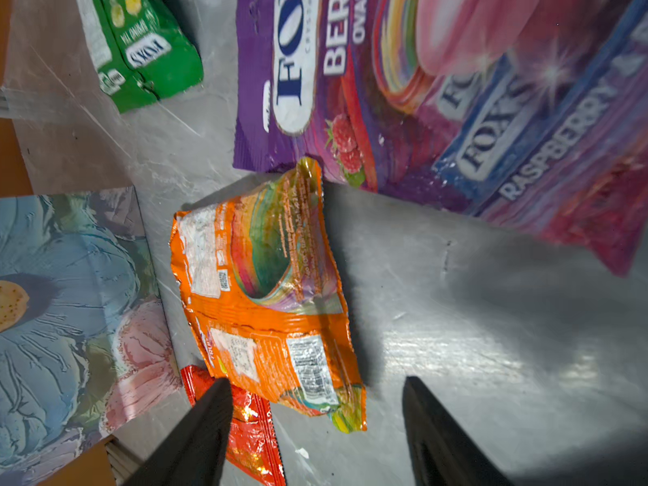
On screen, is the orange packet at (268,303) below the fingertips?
No.
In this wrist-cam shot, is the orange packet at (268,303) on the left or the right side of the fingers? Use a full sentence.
Compared with the jaws, the orange packet at (268,303) is off to the left.
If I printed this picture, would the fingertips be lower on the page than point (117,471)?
No.
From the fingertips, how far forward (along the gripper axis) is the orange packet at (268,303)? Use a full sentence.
Projected onto the approach axis, the distance from the fingertips to the orange packet at (268,303) comes to 4.5 cm.
